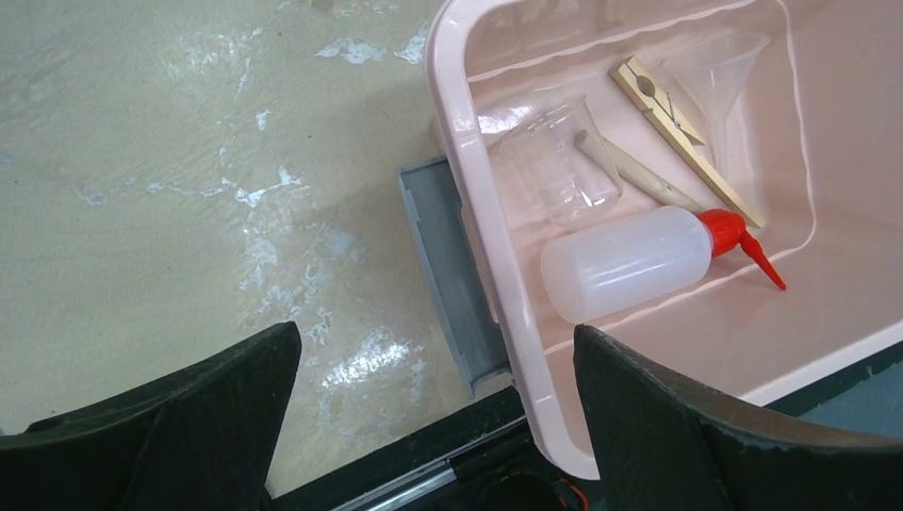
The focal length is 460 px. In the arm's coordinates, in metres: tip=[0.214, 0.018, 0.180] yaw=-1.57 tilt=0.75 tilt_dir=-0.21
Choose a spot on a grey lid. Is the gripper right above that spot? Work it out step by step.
Grey lid: pixel (442, 266)
Going straight down, the gripper lands at: (396, 266)
Error right in the picture ≈ 0.009 m
Error up in the picture ≈ 0.016 m
Picture right, in the arm's axes = (cos(yaw), sin(yaw)) = (cos(-1.57), sin(-1.57)) = (0.001, -1.000)
Picture up, in the arm's axes = (-sin(yaw), cos(yaw)) = (1.000, 0.001)
Move = error right · picture right + error up · picture up = 0.009 · (0.001, -1.000) + 0.016 · (1.000, 0.001) = (0.016, -0.009) m
Target = tip + move = (0.214, 0.018) + (0.016, -0.009) = (0.230, 0.009) m
Length of the move = √(0.016² + (-0.009)²) = 0.018 m
Lined up (within 0.02 m)? 0.018 < 0.02, so yes
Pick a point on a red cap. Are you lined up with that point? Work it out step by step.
Red cap: pixel (735, 232)
Going straight down, the gripper lands at: (396, 266)
Error right in the picture ≈ 0.235 m
Error up in the picture ≈ 0.025 m
Picture right, in the arm's axes = (cos(yaw), sin(yaw)) = (cos(-1.57), sin(-1.57)) = (0.001, -1.000)
Picture up, in the arm's axes = (-sin(yaw), cos(yaw)) = (1.000, 0.001)
Move = error right · picture right + error up · picture up = 0.235 · (0.001, -1.000) + 0.025 · (1.000, 0.001) = (0.025, -0.235) m
Target = tip + move = (0.214, 0.018) + (0.025, -0.235) = (0.239, -0.217) m
Length of the move = √(0.025² + (-0.235)²) = 0.236 m
Lined up (within 0.02 m)? 0.236 ≥ 0.02, so no
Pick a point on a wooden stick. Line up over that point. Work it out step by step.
Wooden stick: pixel (639, 176)
Going straight down, the gripper lands at: (396, 266)
Error right in the picture ≈ 0.178 m
Error up in the picture ≈ 0.065 m
Picture right, in the arm's axes = (cos(yaw), sin(yaw)) = (cos(-1.57), sin(-1.57)) = (0.001, -1.000)
Picture up, in the arm's axes = (-sin(yaw), cos(yaw)) = (1.000, 0.001)
Move = error right · picture right + error up · picture up = 0.178 · (0.001, -1.000) + 0.065 · (1.000, 0.001) = (0.065, -0.178) m
Target = tip + move = (0.214, 0.018) + (0.065, -0.178) = (0.279, -0.160) m
Length of the move = √(0.065² + (-0.178)²) = 0.189 m
Lined up before the move (within 0.02 m)? 0.189 ≥ 0.02, so no
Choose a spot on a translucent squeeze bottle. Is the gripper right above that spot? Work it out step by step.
Translucent squeeze bottle: pixel (623, 264)
Going straight down, the gripper lands at: (396, 266)
Error right in the picture ≈ 0.139 m
Error up in the picture ≈ 0.006 m
Picture right, in the arm's axes = (cos(yaw), sin(yaw)) = (cos(-1.57), sin(-1.57)) = (0.001, -1.000)
Picture up, in the arm's axes = (-sin(yaw), cos(yaw)) = (1.000, 0.001)
Move = error right · picture right + error up · picture up = 0.139 · (0.001, -1.000) + 0.006 · (1.000, 0.001) = (0.006, -0.139) m
Target = tip + move = (0.214, 0.018) + (0.006, -0.139) = (0.220, -0.121) m
Length of the move = √(0.006² + (-0.139)²) = 0.139 m
Lined up (within 0.02 m)? 0.139 ≥ 0.02, so no
